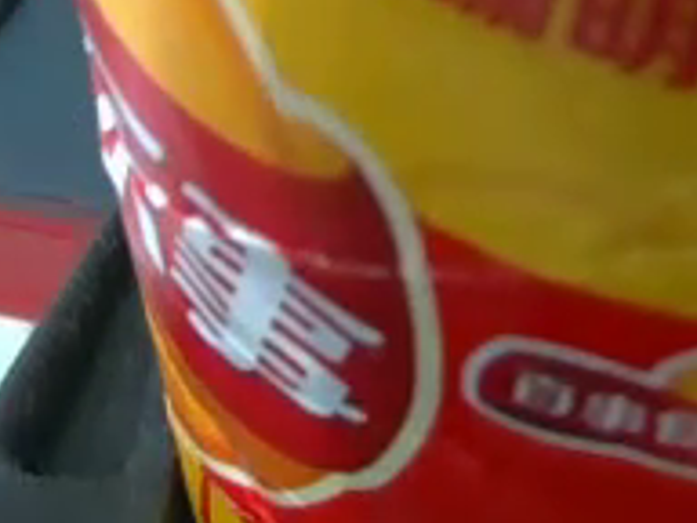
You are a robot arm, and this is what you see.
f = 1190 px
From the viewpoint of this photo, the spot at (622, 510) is 6.7 cm away.
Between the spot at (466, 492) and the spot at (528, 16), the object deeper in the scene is the spot at (466, 492).
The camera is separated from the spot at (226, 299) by 6.7 cm.
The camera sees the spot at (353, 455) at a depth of 7.1 cm.
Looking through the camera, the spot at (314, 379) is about 6.8 cm away.
